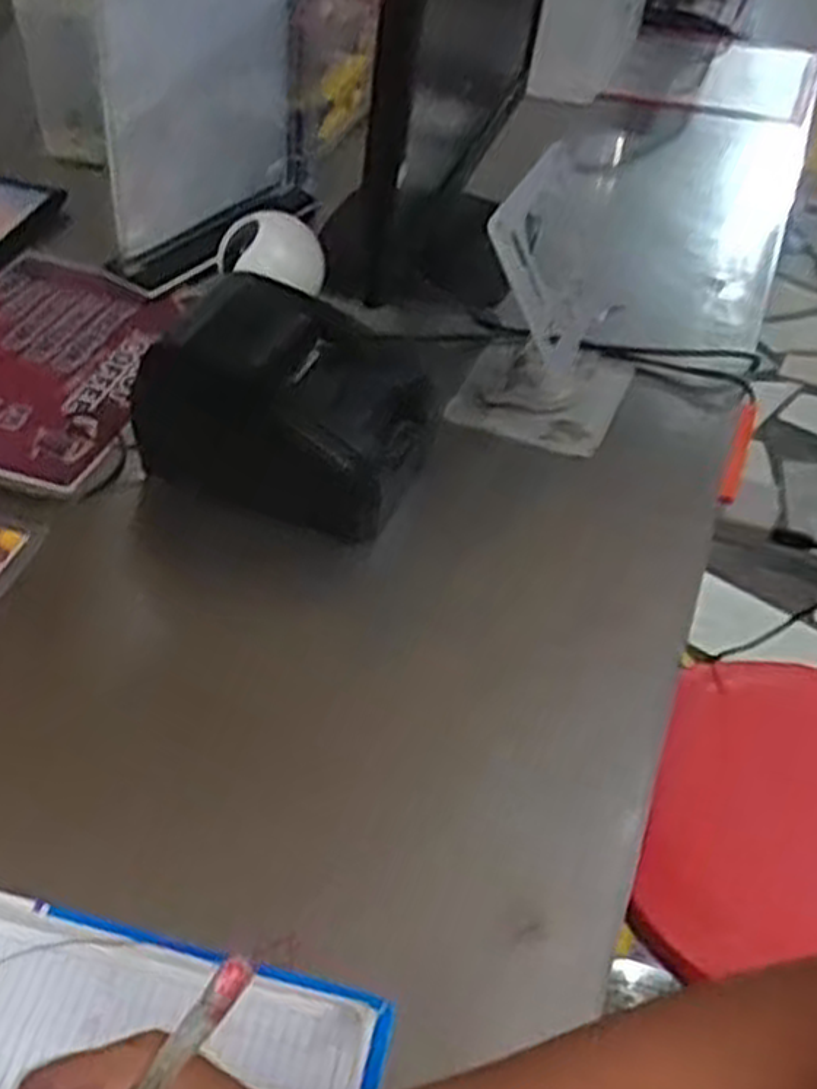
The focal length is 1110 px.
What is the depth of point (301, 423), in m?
0.701
